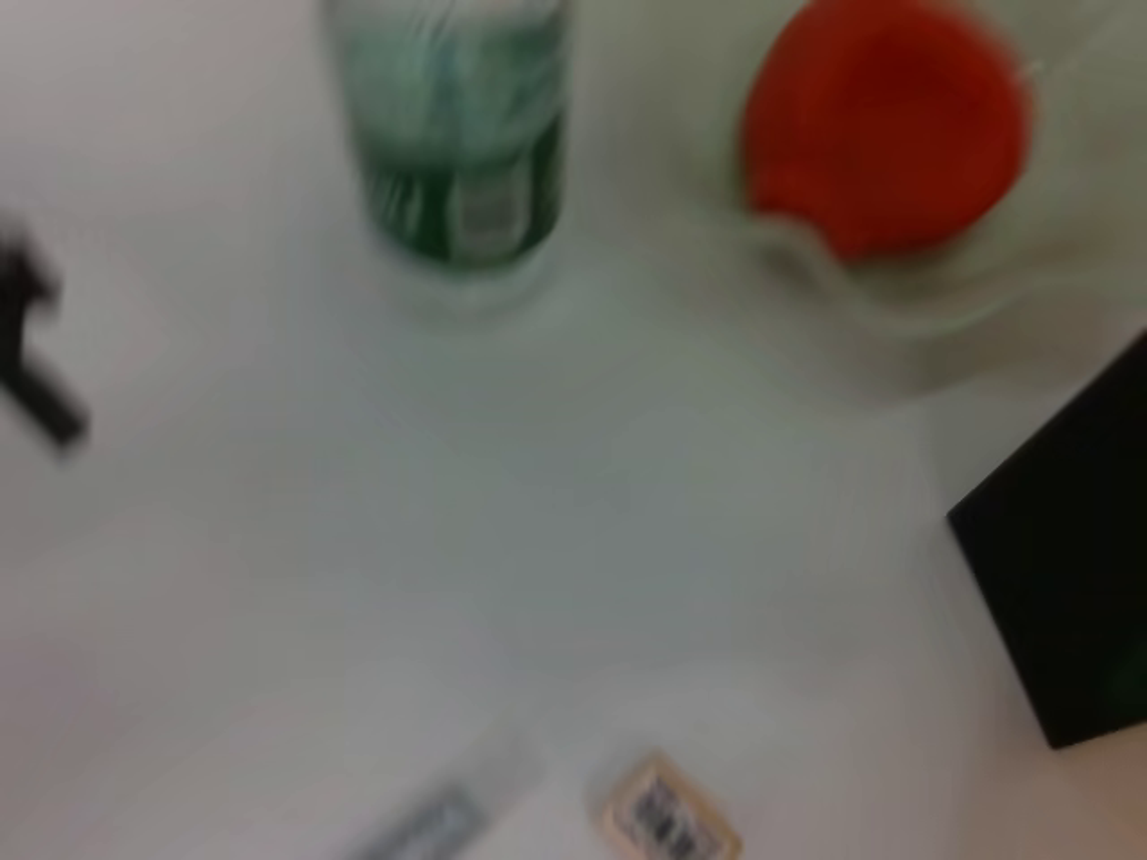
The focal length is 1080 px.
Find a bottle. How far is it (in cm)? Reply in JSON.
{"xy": [452, 85], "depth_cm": 24.8}
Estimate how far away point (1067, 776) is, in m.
0.29
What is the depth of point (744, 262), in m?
0.36
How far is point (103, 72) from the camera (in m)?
0.38
